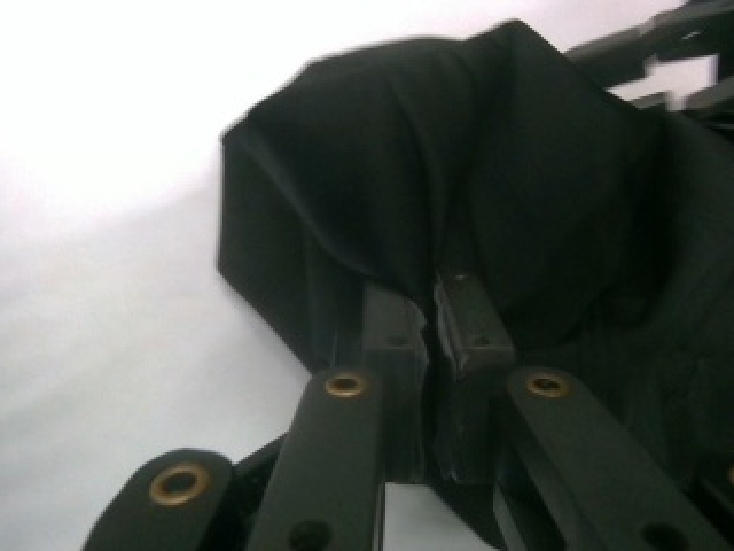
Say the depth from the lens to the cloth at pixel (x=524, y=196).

14.5 cm

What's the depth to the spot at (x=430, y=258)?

11.6 cm

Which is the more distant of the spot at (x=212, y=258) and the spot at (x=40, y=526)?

the spot at (x=212, y=258)

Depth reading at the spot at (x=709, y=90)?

19.0 cm

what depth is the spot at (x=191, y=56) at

23.9 cm

